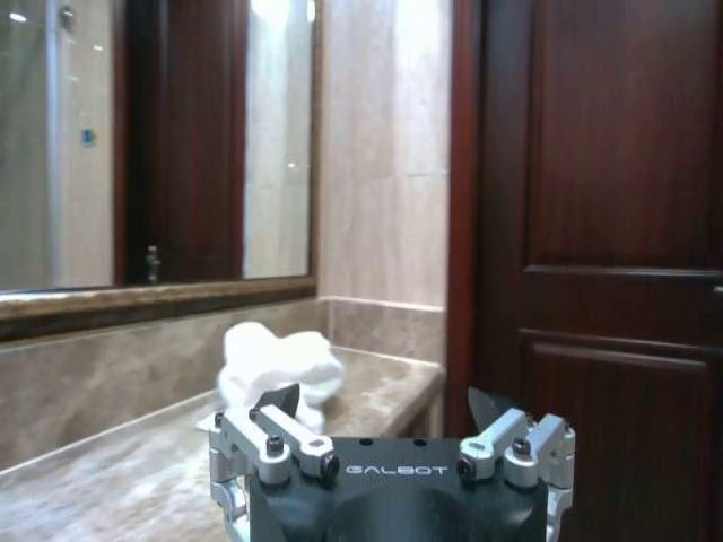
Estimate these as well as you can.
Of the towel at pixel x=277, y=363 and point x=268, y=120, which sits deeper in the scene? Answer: It would be point x=268, y=120.
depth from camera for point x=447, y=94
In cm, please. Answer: 102 centimeters from the camera.
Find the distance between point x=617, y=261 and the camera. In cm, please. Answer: It's 93 centimeters away.
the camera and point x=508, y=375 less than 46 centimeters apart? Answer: No.
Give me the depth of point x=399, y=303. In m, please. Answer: The camera is 1.07 meters from point x=399, y=303.
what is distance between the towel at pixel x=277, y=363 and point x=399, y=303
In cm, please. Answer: Best guess: 52 centimeters.
